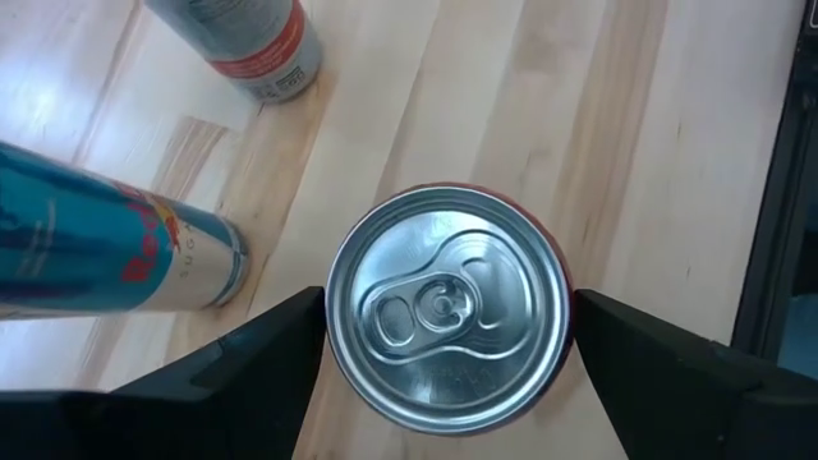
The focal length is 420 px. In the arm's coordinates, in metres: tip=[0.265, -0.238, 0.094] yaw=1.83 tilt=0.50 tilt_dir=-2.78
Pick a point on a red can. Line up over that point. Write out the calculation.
Red can: pixel (446, 304)
Where the gripper would land: (451, 305)
Offset right in the image ~ -0.001 m
Offset up in the image ~ 0.000 m
Image right, in the arm's axes = (cos(yaw), sin(yaw)) = (cos(1.83), sin(1.83)) = (-0.256, 0.967)
Image up, in the arm's axes = (-sin(yaw), cos(yaw)) = (-0.967, -0.256)
Move = offset right * image right + offset up * image up = -0.001 * (-0.256, 0.967) + 0.000 * (-0.967, -0.256) = (0.000, -0.001) m
Target = tip + move = (0.265, -0.238) + (0.000, -0.001) = (0.265, -0.239) m
Distance to move = sqrt(0.000**2 + (-0.001)**2) = 0.001 m
Lined up before the move (within 0.02 m)? 0.001 < 0.02, so yes
